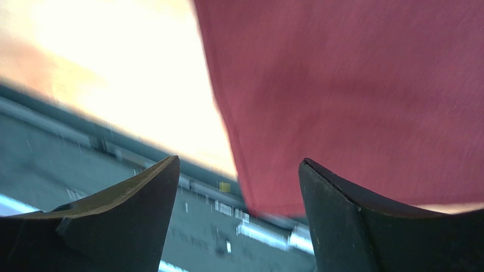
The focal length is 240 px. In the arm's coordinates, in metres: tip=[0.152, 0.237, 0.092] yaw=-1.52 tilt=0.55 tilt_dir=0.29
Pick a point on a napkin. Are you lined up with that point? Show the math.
Napkin: pixel (352, 91)
Where the gripper would land: (252, 123)
Offset right in the image ≈ 0.084 m
Offset up in the image ≈ 0.032 m
Image right, in the arm's axes = (cos(yaw), sin(yaw)) = (cos(-1.52), sin(-1.52)) = (0.051, -0.999)
Image up, in the arm's axes = (-sin(yaw), cos(yaw)) = (0.999, 0.051)
Move = offset right × image right + offset up × image up = 0.084 × (0.051, -0.999) + 0.032 × (0.999, 0.051) = (0.036, -0.082) m
New position = tip + move = (0.152, 0.237) + (0.036, -0.082) = (0.188, 0.155) m
Length of the move = √(0.036² + (-0.082)²) = 0.090 m
Lined up (within 0.02 m)? 0.090 ≥ 0.02, so no
